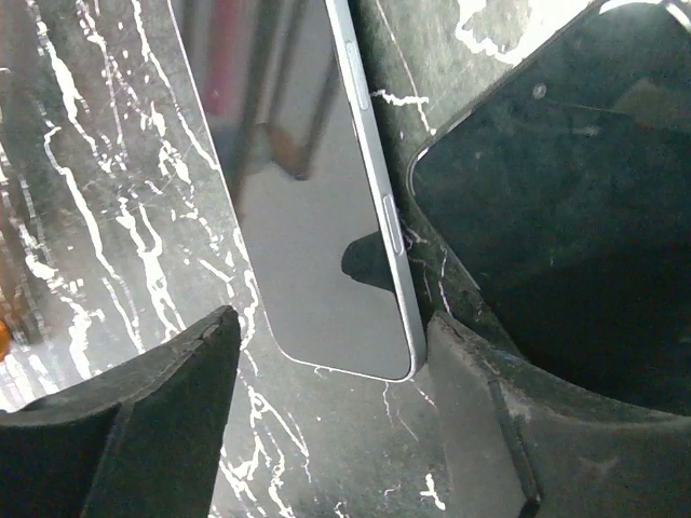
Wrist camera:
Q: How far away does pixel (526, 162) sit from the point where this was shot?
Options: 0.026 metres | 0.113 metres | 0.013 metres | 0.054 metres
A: 0.113 metres
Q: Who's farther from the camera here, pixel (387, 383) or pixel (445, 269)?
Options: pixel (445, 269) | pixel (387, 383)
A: pixel (387, 383)
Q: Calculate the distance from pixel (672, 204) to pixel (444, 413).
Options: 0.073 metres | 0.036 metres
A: 0.073 metres
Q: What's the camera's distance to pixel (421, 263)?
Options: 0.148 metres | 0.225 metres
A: 0.148 metres
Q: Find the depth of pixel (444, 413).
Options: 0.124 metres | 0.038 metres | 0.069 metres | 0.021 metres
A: 0.124 metres
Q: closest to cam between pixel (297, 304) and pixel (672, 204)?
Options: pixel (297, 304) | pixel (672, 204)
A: pixel (672, 204)
